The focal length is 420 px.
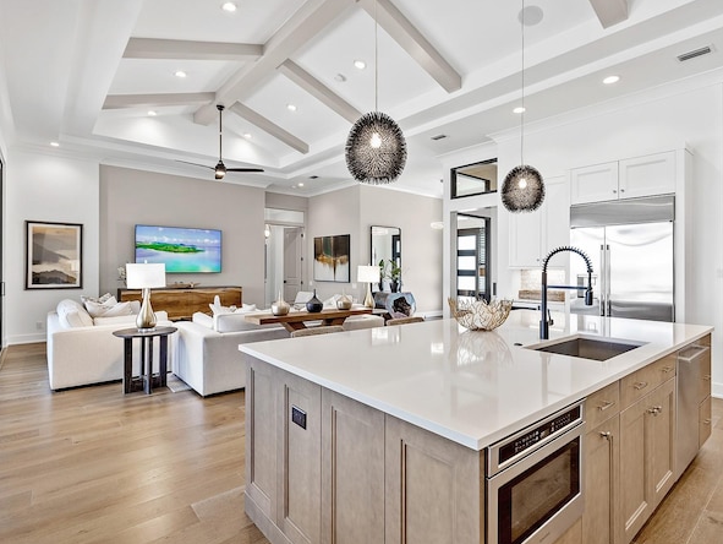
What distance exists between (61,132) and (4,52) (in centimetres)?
273

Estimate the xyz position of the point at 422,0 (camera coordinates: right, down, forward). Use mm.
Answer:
(566, -2498, 3834)

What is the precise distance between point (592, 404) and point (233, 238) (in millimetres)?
8327

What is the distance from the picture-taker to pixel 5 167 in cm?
639

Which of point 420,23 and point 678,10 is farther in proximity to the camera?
point 420,23

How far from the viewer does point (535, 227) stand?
5.35 m

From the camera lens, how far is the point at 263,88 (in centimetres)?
611

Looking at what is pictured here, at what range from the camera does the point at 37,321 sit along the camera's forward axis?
6.82 metres

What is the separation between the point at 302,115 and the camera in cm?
653

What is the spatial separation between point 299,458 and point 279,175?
7566mm

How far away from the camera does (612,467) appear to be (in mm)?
1605

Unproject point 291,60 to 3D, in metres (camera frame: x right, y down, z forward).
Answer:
(-0.88, -2.67, 5.30)

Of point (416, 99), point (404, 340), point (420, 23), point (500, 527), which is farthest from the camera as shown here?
point (416, 99)

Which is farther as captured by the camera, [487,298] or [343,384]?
[487,298]

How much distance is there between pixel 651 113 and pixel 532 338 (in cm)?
366

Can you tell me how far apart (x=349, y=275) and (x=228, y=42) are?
5.28m

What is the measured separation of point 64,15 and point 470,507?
4326 mm

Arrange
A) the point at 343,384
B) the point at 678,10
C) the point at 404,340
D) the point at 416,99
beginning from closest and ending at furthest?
the point at 343,384, the point at 404,340, the point at 678,10, the point at 416,99

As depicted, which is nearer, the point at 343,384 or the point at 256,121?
the point at 343,384

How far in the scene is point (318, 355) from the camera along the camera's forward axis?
1.91m

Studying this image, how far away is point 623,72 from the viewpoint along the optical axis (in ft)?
13.2

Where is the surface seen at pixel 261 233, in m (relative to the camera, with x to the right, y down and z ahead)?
(-2.21, -0.85, 9.27)

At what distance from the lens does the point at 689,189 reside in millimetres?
4123
